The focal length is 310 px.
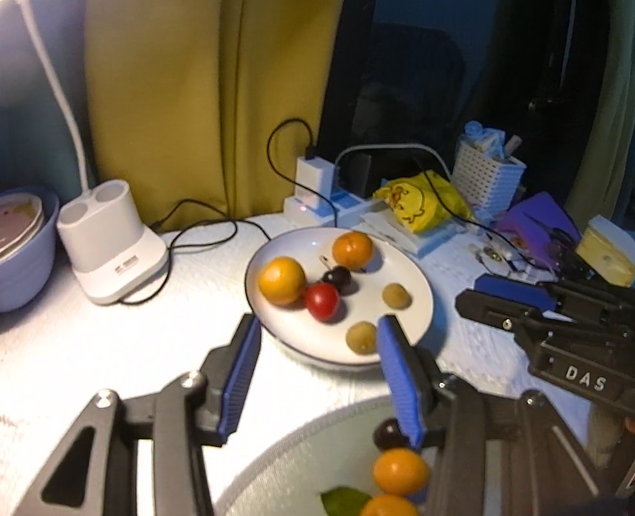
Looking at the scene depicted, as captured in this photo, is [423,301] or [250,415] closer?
[250,415]

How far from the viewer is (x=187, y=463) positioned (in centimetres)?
4.9

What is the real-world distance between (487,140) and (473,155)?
36 millimetres

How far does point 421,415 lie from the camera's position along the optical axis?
0.225ft

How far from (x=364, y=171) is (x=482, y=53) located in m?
0.551

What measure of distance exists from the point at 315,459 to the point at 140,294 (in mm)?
217

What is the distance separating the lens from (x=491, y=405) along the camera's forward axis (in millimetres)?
70

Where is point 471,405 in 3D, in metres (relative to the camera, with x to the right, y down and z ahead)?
(0.040, 0.039, 0.065)

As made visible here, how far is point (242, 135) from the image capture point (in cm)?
31.4

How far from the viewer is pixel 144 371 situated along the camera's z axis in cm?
20.1

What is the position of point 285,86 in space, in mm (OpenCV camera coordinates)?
(-34, -184, 289)

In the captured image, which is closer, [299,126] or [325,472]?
[325,472]

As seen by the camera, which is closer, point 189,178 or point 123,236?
point 123,236

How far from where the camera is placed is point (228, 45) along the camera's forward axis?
23.7cm

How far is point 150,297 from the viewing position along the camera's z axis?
10.18 inches

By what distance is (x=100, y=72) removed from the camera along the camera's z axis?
0.188 meters

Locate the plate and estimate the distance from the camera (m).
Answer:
(413,284), 0.304 m

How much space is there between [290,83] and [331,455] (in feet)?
1.122

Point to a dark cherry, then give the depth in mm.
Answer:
[388,433], 171 mm
